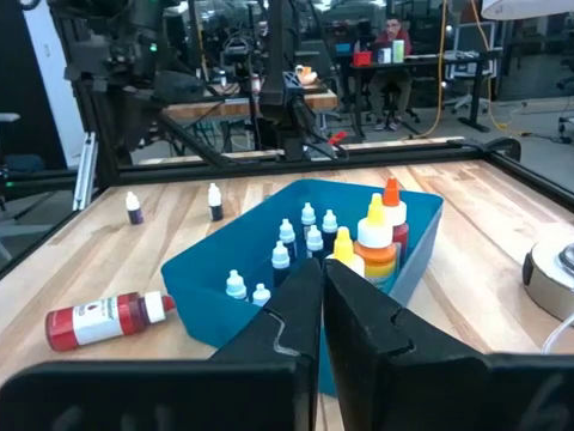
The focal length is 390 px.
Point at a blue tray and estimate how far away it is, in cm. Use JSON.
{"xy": [234, 249], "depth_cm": 40.3}
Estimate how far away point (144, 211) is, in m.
0.625
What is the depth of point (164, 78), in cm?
47.9
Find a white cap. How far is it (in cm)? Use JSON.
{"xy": [234, 285], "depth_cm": 34.5}
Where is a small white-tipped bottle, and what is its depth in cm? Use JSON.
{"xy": [213, 195], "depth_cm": 56.7}
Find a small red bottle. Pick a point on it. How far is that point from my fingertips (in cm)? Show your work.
Where the fingertips would meet: at (329, 279), depth ≈ 10.9 cm
Small red bottle: at (85, 323), depth ≈ 33.0 cm
Forward = object depth - fingertip depth = 33.0 - 10.9 = 22.1 cm
Right of the fingertips ≈ -18.5 cm
Down from the fingertips ≈ 7.5 cm
Straight-line distance = √(forward² + right² + down²) = √(22.1² + (-18.5)² + 7.5²) = 29.8 cm
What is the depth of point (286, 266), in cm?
39.0
